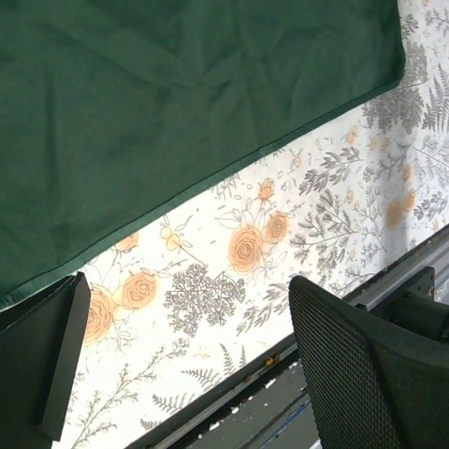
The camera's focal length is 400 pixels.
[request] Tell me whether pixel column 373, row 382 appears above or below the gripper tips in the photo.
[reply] Below.
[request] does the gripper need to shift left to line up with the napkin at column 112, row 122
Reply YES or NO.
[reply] YES.
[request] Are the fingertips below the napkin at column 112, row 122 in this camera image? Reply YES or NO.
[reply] YES.
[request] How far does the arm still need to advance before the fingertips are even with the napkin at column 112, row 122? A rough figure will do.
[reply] ~13 cm.
